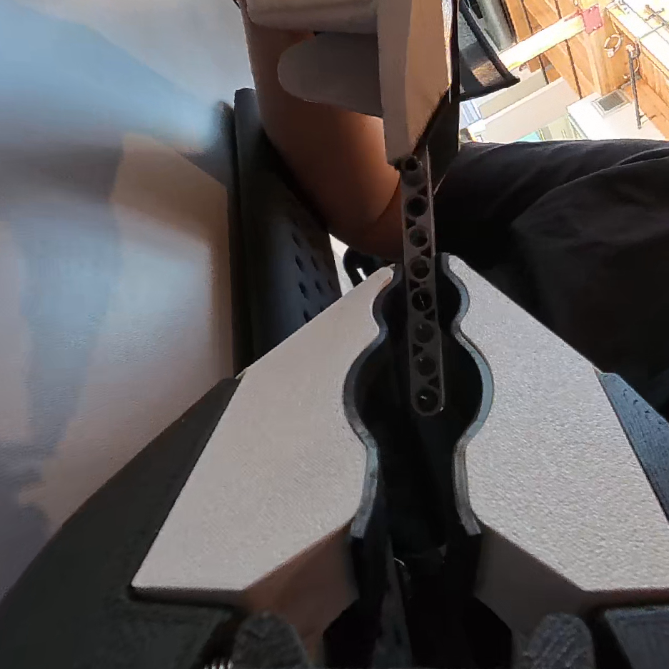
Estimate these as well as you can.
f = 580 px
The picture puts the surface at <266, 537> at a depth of 0.073 metres.
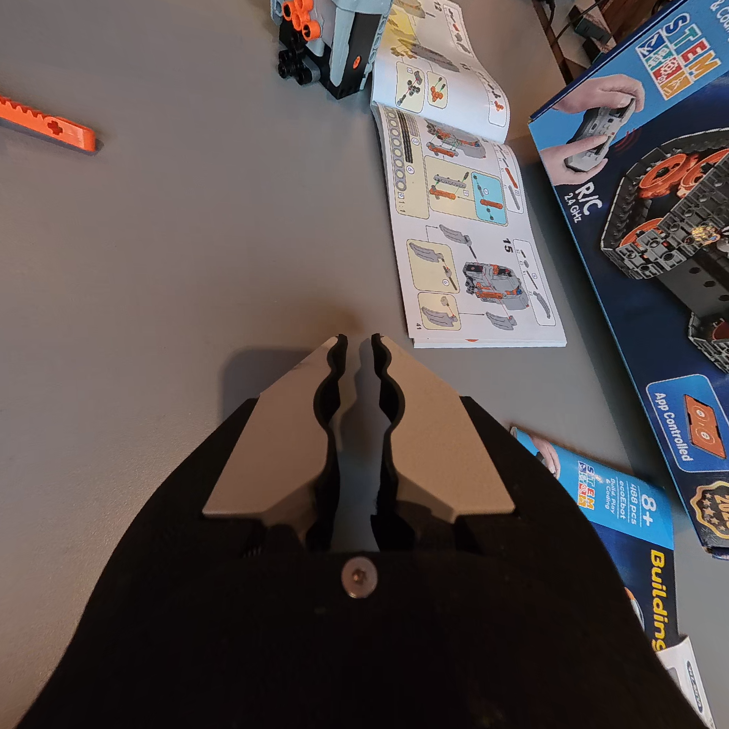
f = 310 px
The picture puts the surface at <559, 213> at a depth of 0.265 metres.
